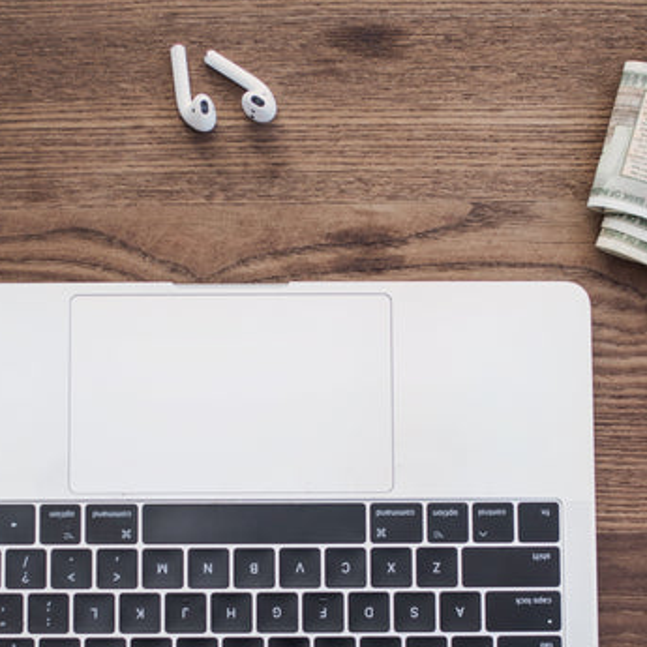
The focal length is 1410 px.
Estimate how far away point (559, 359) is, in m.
0.59
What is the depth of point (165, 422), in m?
0.59
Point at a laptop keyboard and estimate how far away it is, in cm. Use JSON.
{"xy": [233, 625], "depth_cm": 57.7}
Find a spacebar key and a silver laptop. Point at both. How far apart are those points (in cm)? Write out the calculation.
Spacebar key: pixel (254, 522), depth ~ 58.1 cm
Silver laptop: pixel (227, 621), depth ~ 57.7 cm
Gap in the image plane ~ 4.2 cm
Depth gap = 58.1 - 57.7 = 0.4 cm
Distance = sqrt(gap in the image plane**2 + depth gap**2) = sqrt(4.2**2 + 0.4**2) = 4.2 cm
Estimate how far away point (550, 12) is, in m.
0.62
